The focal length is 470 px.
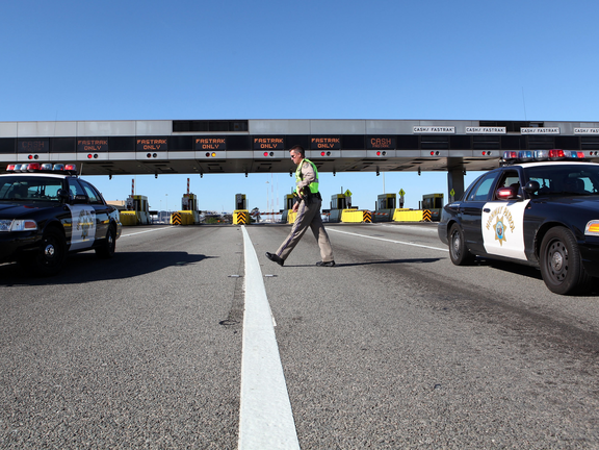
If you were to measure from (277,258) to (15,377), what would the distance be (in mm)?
4801

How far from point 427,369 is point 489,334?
0.94 metres

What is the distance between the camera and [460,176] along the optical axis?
129 ft

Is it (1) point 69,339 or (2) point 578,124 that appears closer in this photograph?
(1) point 69,339

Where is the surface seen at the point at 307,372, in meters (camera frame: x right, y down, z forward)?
(0.04, 0.79, 2.53)

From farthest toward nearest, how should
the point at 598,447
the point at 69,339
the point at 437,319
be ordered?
the point at 437,319
the point at 69,339
the point at 598,447

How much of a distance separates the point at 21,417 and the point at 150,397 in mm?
530

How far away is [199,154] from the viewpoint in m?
30.0

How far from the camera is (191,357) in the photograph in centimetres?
276

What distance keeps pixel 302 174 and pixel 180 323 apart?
3949 mm

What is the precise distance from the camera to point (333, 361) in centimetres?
270

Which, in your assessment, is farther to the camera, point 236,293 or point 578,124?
point 578,124

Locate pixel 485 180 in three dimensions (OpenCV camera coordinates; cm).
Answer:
(276, -66, 713)

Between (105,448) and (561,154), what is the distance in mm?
6611

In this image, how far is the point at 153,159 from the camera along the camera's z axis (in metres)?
30.1

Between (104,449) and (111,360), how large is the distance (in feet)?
3.49

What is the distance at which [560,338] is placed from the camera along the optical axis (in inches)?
127

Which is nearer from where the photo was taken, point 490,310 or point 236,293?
point 490,310

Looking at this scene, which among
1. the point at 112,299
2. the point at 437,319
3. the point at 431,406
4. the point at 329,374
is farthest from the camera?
the point at 112,299

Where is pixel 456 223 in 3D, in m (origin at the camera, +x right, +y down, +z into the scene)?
(2.47, -0.03, 7.58)

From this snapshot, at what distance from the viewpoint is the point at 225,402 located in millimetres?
2122

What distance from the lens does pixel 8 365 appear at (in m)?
2.63

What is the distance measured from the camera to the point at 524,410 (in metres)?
2.07
